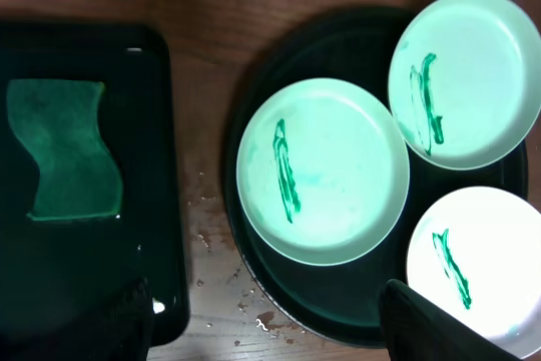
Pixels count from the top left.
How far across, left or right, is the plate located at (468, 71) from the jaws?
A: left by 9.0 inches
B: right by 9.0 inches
B
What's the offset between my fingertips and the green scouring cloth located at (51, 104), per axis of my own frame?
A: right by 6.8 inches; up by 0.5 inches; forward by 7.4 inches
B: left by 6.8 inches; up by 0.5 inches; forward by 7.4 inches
B
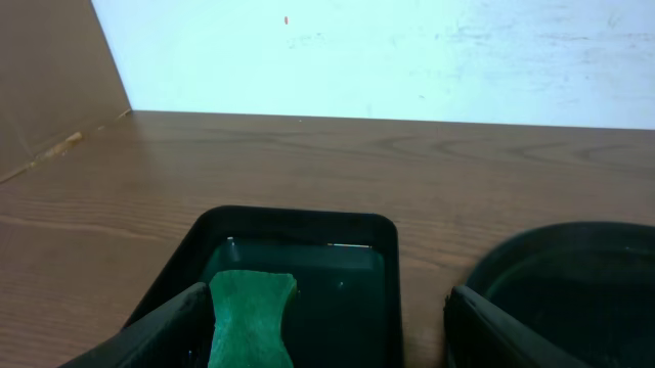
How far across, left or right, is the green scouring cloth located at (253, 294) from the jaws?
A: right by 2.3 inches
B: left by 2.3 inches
B
